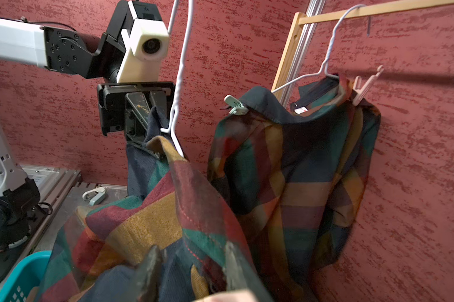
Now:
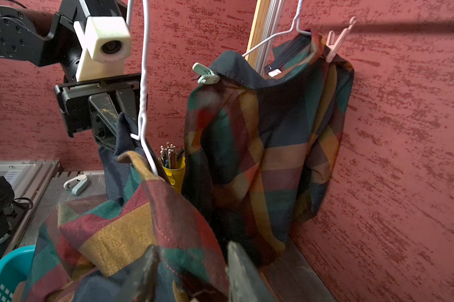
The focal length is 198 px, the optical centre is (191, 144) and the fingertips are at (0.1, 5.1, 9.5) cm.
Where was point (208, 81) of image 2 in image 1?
[238, 112]
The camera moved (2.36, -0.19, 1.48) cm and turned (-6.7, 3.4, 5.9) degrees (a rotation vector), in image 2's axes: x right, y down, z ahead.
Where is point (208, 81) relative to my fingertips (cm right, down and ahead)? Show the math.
Match in image 1: (238, 112)
Lens distortion: small
Without the rotation = (238, 112) rotated by (6.7, -3.4, -5.9) degrees = (222, 84)
Shift in x = 222 - 208 = 14 px
Pixels from centre = 222 - 191 = 31 px
Depth = (focal length · move right - pixels from centre · move ahead) / shift = (198 · 2.36 - 31 · 1.48) / 14 = (467.28 - 45.88) / 14 = 421.4 / 14 = 30.1 cm
Right of the camera ≈ 2.6 cm
Down from the camera ≈ -9.0 cm
From the fingertips = (right, down, depth) - fingertips = (2.6, -9.0, 30.1) - (0.1, 5.1, 9.5) = (2.5, -14.1, 20.6) cm
Between the fingers? no
